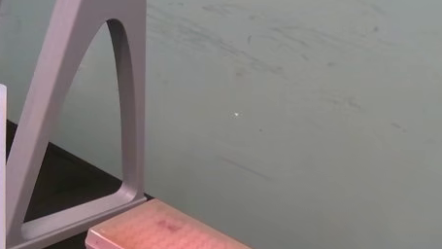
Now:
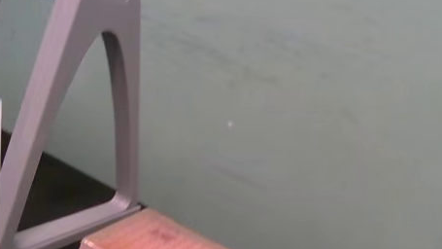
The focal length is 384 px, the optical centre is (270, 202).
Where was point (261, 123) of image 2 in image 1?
[268, 113]
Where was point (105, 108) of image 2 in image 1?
[111, 99]
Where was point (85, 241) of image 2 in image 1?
[92, 232]
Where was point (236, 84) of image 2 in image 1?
[242, 74]
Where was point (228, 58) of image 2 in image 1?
[235, 48]
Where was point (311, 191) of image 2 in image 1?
[318, 182]
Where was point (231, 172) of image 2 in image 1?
[238, 163]
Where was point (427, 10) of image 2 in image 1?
out of view
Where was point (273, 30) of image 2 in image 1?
[280, 19]
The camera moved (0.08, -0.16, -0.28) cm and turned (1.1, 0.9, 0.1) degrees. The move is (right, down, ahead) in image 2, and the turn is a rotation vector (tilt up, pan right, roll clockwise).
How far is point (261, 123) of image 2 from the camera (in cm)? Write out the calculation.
In image 1: (268, 113)
Lens distortion: small
Corrected for the turn = (268, 113) rotated by (-1.1, -0.9, -0.1) degrees = (262, 121)
Disparity in y = 121 - 123 = -2 px, too small to triangulate
Depth by eye ≈ 67.5 cm
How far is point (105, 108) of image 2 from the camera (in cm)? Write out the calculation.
In image 1: (111, 99)
Lens distortion: small
Corrected for the turn = (111, 99) rotated by (-1.1, -0.9, -0.1) degrees = (105, 106)
Disparity in y = 106 - 108 = -2 px, too small to triangulate
Depth by eye ≈ 77.3 cm
